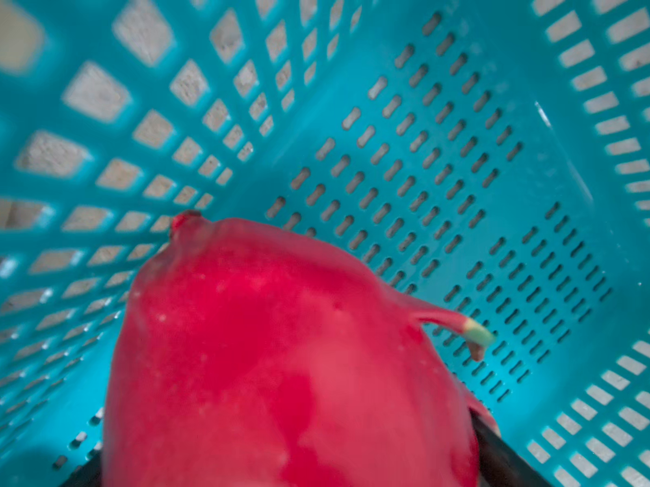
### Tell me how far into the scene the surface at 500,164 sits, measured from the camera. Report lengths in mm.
136 mm

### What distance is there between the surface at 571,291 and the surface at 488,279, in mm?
55 mm

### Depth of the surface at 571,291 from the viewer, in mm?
160 mm

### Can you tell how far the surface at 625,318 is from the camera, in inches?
6.3 in

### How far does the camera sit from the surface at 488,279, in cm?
14.7 cm

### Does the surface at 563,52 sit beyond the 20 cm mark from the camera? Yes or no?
No

